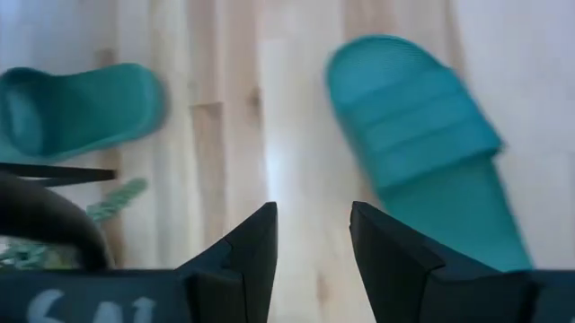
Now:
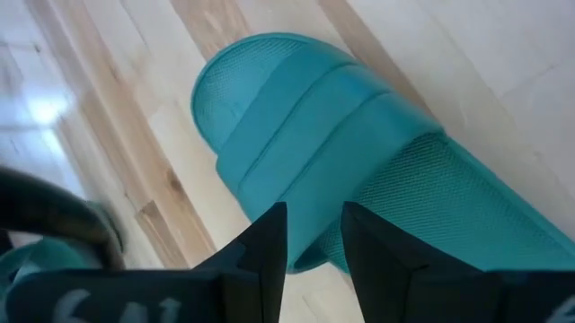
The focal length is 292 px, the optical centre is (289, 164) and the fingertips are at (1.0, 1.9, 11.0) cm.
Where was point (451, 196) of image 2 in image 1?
[471, 197]
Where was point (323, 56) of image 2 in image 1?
[452, 81]
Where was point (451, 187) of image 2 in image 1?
[474, 192]
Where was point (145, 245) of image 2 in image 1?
[186, 136]
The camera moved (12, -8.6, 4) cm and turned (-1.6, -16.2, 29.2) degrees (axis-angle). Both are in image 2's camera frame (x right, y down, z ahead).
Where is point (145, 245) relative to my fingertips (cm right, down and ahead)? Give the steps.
Same point in image 1: (186, 136)
Lens distortion: small
Corrected for the turn = (186, 136) rotated by (1.6, 16.2, -29.2) degrees = (267, 161)
Disparity in x = 267 − 145 = 122 px
Pixels from centre = 267 − 289 = -22 px
Depth = (focal length × move right − pixels from centre × move ahead) / disparity = (292 × 12 − (-22) × 4) / 122 = (3504 − (-88)) / 122 = 3592 / 122 = 29.4 cm
Right of the camera = (x − centre x) × depth / focal length = (145 − 289) × 29.4 / 292 = -14.5 cm
Down from the camera = (y − centre y) × depth / focal length = (245 − 164) × 29.4 / 292 = 8.2 cm
Offset = (right, down, depth) − fingertips = (-14.5, 8.2, 29.4) − (1.0, 1.9, 11.0) = (-15.5, 6.3, 18.4) cm
Between the fingers? no
